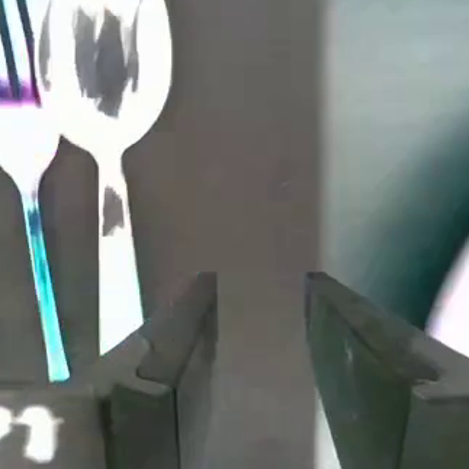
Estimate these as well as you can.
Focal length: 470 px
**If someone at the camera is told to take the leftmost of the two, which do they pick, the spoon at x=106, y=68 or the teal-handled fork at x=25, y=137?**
The teal-handled fork

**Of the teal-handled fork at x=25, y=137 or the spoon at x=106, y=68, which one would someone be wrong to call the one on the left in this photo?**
The spoon

